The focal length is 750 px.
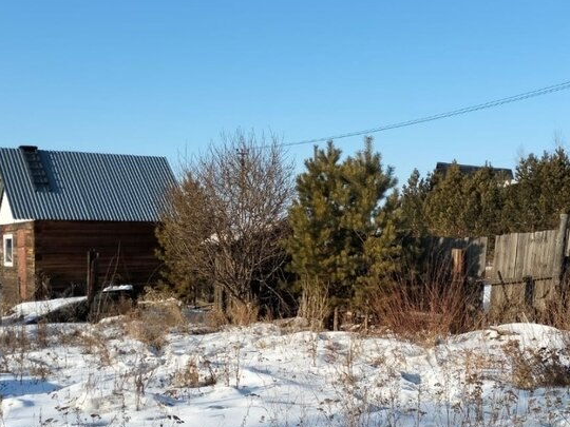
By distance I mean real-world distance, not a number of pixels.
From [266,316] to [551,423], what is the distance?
980cm

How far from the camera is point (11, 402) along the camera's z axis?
23.0 feet

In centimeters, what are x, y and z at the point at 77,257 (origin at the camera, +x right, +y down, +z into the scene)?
(-618, 134, 2256)

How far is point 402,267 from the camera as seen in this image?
43.0 ft

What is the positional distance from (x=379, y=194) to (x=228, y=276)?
4.50 meters

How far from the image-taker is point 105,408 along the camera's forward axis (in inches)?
257

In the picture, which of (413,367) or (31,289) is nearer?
(413,367)

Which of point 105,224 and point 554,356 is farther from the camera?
point 105,224

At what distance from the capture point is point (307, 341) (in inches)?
392

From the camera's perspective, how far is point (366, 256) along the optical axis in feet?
42.3

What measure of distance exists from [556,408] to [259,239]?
34.6ft

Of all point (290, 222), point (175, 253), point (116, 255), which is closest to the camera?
point (290, 222)

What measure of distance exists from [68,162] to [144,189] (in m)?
2.59

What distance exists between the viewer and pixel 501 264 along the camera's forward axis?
41.5ft

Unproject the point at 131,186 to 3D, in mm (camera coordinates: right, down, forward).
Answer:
(-5079, -884, 25204)

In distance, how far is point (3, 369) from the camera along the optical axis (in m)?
8.92

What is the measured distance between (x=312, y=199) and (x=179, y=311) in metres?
3.83

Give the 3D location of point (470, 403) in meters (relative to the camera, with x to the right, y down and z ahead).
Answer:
(1.51, 1.55, 6.03)

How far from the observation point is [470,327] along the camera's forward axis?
11.0 meters

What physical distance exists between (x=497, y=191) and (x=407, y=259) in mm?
11849

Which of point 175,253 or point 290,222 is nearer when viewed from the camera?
point 290,222

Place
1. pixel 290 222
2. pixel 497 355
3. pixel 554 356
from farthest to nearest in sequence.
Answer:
pixel 290 222 → pixel 497 355 → pixel 554 356

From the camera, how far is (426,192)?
29.6 meters
